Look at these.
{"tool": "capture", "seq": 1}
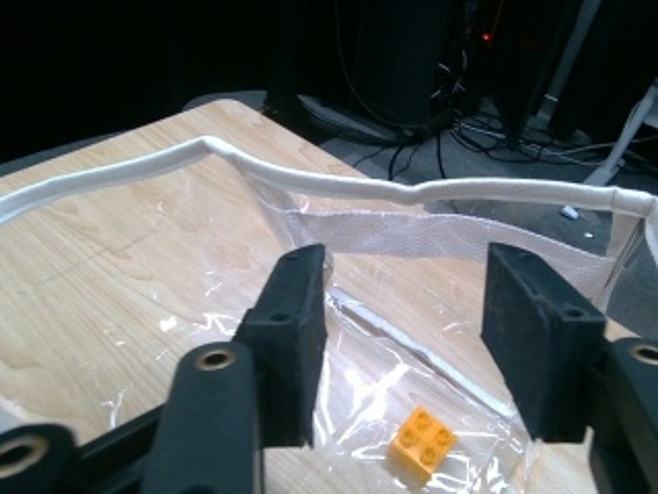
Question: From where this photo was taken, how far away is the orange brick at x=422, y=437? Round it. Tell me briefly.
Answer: Depth: 28 cm.

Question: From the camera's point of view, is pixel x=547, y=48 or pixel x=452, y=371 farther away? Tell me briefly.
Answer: Pixel x=547, y=48, I'd say.

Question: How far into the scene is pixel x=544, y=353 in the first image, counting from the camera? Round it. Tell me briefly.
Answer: Close to 7 cm.

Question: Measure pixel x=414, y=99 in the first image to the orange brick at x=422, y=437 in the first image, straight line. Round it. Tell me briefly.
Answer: Around 144 cm, point to point.

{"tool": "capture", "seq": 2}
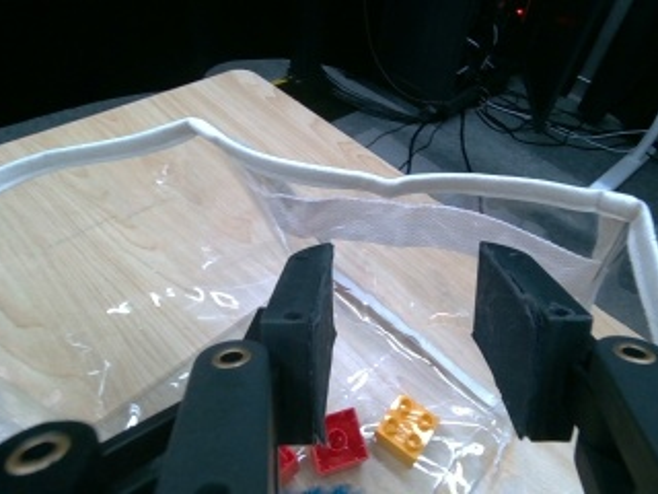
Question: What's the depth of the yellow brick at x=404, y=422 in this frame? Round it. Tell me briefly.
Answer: I'd estimate 28 cm.

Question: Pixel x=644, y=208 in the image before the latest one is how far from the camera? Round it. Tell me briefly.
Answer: Close to 16 cm.

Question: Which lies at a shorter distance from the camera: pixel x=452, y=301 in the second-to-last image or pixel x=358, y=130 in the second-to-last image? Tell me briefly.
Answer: Should be pixel x=452, y=301 in the second-to-last image.

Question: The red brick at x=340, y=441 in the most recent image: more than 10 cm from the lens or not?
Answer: yes

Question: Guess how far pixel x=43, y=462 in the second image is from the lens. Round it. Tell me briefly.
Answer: Approximately 6 cm.

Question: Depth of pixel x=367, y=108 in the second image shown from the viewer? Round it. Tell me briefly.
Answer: Around 167 cm.

